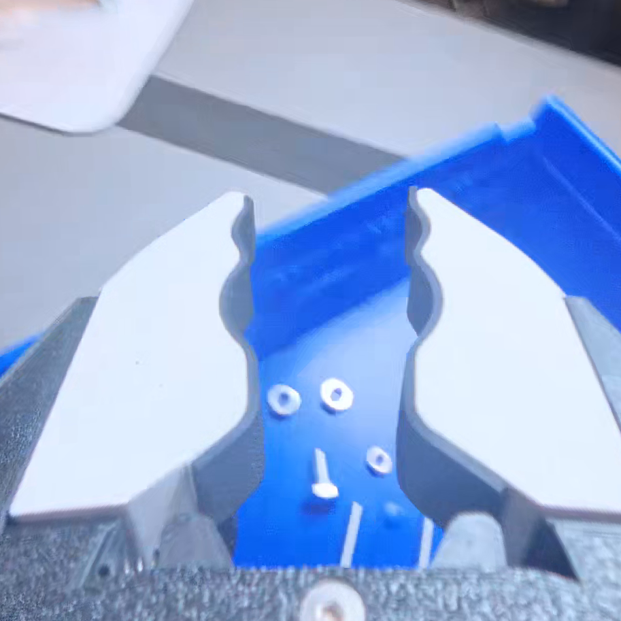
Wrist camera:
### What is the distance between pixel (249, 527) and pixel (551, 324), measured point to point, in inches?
About 8.1 in, straight-line.

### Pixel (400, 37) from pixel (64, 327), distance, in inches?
That's roughly 14.5 in.

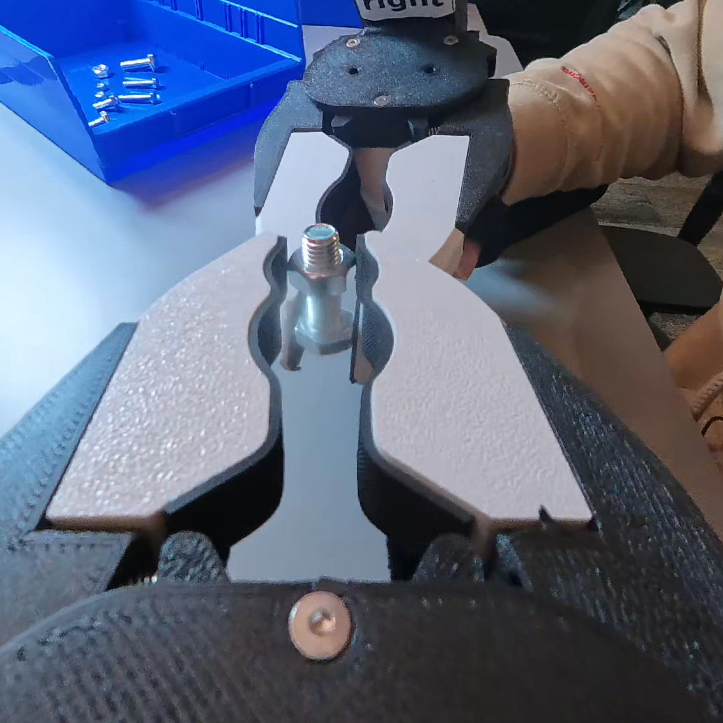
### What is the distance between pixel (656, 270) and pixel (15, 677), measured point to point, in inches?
About 20.4 in, straight-line.

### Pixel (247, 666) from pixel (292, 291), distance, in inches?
That's roughly 4.5 in.

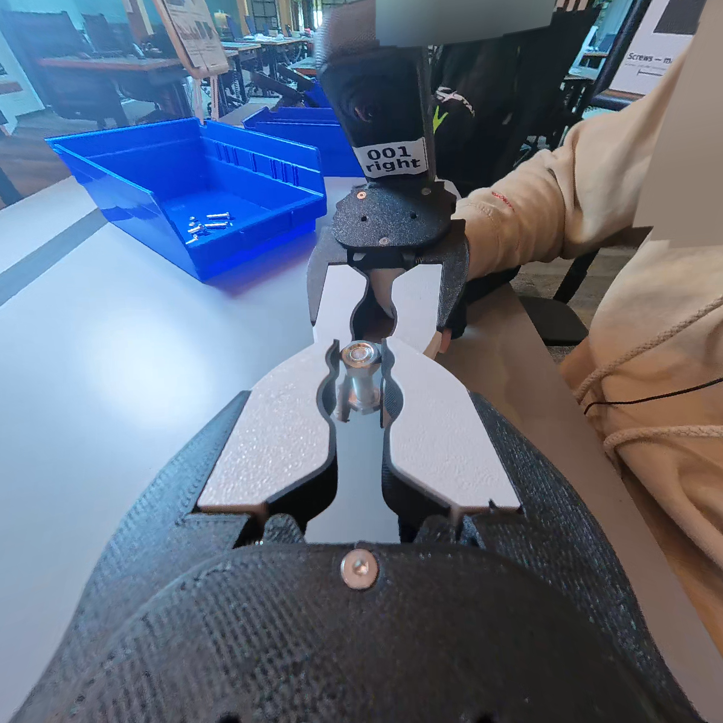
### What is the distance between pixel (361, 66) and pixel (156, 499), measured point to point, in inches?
About 6.3 in, straight-line.

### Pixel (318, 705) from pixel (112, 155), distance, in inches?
That's roughly 25.3 in.

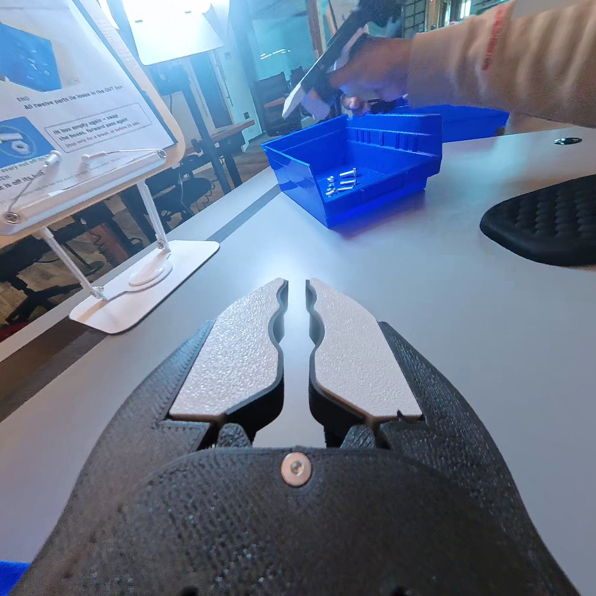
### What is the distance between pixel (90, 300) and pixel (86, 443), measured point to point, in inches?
About 10.9 in, straight-line.

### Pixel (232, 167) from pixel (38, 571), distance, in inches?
That's roughly 106.7 in.

